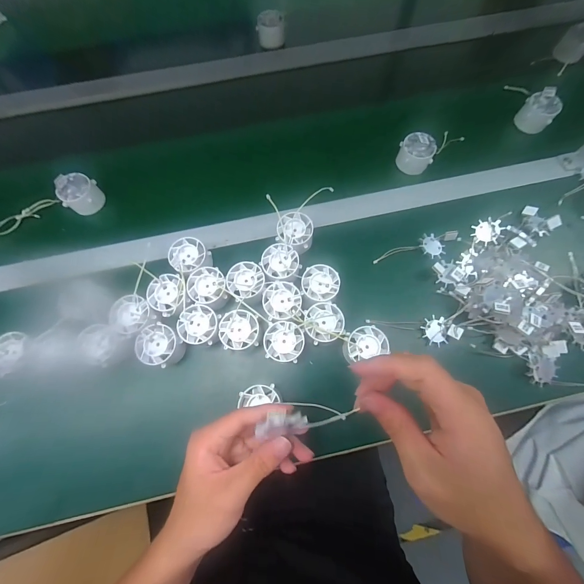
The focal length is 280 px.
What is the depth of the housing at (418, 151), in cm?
44.2
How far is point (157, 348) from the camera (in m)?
0.34
